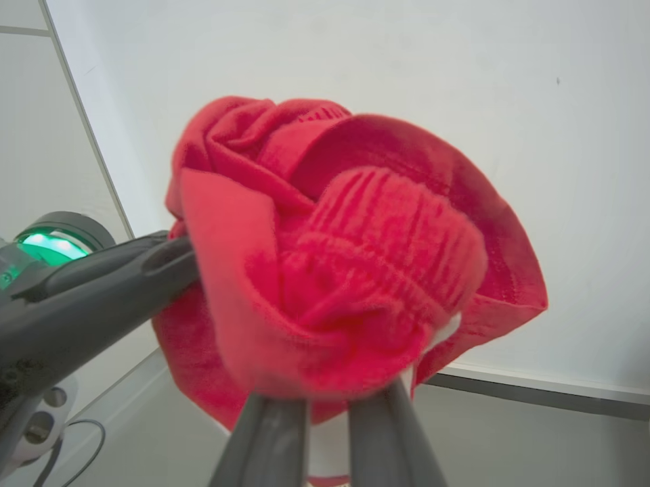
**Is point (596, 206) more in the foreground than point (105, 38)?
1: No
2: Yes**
2

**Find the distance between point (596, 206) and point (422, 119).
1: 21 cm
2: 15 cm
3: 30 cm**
3

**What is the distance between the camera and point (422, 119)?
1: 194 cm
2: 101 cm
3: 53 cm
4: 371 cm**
3

